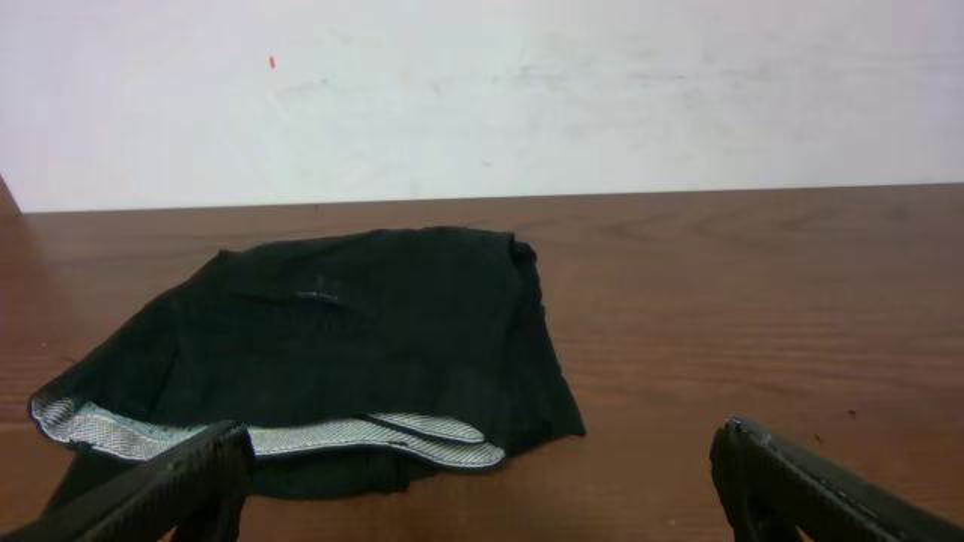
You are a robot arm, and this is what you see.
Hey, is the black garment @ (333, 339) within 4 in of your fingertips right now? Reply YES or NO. NO.
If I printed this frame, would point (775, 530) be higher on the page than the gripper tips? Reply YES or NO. NO.
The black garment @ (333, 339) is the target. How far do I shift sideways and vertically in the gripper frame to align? Left 3.6 in / down 3.6 in.
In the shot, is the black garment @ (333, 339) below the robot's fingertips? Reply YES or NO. NO.
